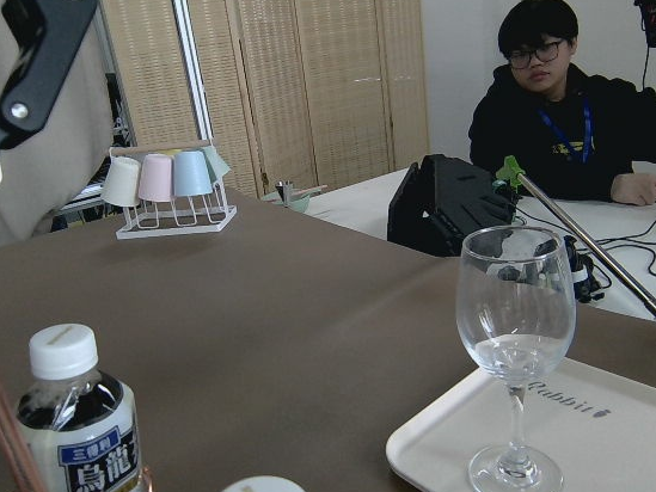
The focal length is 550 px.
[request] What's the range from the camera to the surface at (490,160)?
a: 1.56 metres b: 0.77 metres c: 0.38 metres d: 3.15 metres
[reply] a
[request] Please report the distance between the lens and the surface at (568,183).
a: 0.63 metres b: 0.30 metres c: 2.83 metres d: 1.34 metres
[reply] d
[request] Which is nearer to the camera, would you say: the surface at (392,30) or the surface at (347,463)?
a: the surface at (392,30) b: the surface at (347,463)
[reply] b
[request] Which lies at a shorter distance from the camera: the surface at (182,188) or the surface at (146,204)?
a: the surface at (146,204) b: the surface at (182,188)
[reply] b
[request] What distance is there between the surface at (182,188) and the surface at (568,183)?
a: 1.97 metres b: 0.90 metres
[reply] b
